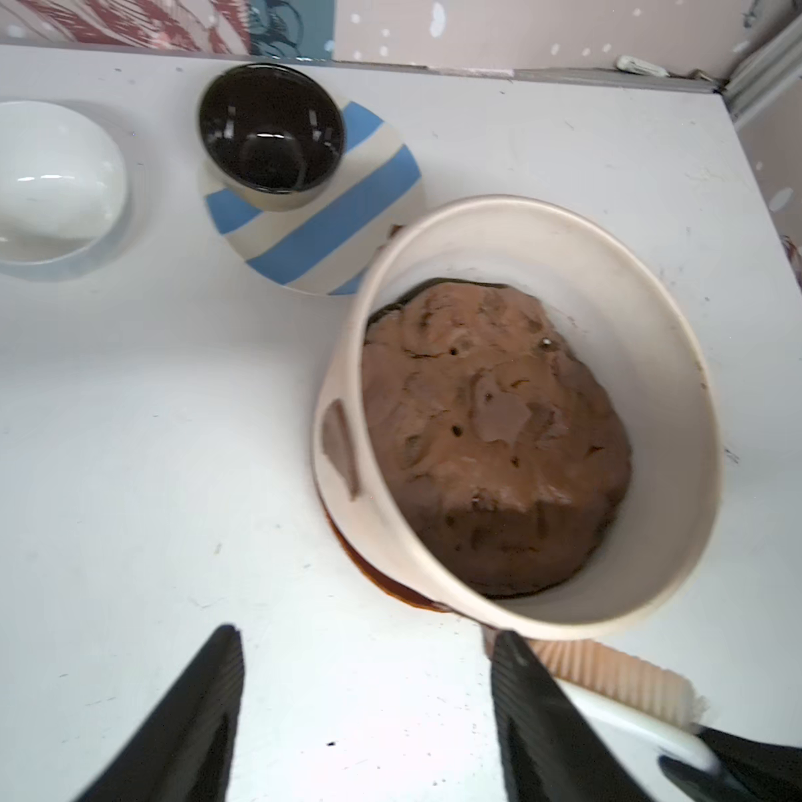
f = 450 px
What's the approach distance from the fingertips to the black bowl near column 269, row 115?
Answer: 14.6 inches
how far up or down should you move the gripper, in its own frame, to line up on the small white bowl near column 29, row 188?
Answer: up by 2.5 inches
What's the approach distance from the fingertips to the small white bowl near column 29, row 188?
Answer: 11.8 inches
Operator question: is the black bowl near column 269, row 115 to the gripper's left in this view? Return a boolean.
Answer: true
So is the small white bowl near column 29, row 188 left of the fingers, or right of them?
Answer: left
